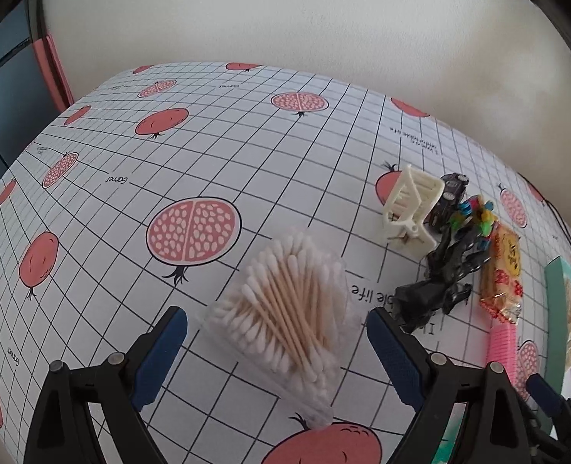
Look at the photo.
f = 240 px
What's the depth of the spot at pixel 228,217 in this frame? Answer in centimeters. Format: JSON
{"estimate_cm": 17}

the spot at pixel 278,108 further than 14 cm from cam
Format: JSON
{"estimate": true}

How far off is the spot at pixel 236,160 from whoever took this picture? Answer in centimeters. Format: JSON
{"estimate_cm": 20}

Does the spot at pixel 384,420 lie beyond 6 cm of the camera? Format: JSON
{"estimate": true}

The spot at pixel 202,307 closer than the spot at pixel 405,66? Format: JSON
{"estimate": true}

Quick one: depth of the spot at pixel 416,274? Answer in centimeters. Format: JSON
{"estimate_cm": 15}

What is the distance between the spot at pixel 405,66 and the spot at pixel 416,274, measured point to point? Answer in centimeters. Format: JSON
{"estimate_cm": 38}

